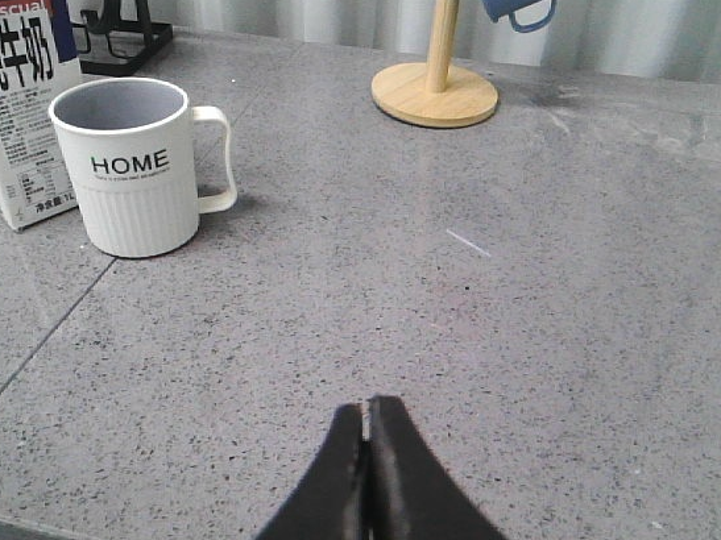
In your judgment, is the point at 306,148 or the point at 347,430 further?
the point at 306,148

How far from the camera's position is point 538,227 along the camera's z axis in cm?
48.8

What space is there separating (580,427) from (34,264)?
0.355m

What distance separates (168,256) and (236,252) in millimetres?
46

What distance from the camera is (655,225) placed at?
0.496m

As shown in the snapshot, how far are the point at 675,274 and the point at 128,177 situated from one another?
36.7 centimetres

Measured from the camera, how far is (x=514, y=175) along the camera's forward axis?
0.547 meters

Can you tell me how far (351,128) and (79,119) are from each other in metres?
0.254

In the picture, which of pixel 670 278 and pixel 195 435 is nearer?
pixel 195 435

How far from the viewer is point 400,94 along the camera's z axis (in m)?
0.639

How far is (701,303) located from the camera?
1.400ft

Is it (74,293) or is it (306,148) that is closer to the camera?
(74,293)

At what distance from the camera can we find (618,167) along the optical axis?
564mm

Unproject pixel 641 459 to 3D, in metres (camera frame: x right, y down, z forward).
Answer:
(0.141, 0.095, 0.329)

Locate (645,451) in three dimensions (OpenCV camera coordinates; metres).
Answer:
(0.145, 0.092, 0.333)

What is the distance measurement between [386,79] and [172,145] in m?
0.322

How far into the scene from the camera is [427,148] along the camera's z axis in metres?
0.582

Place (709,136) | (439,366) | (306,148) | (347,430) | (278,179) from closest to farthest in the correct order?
(347,430), (439,366), (278,179), (306,148), (709,136)

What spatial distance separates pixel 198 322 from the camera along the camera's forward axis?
395mm

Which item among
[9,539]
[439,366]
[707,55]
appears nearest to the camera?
[9,539]

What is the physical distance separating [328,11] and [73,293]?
52.3 centimetres

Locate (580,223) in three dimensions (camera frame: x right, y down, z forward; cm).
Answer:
(16.7, -3.6, 49.5)

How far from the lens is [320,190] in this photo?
0.520 meters
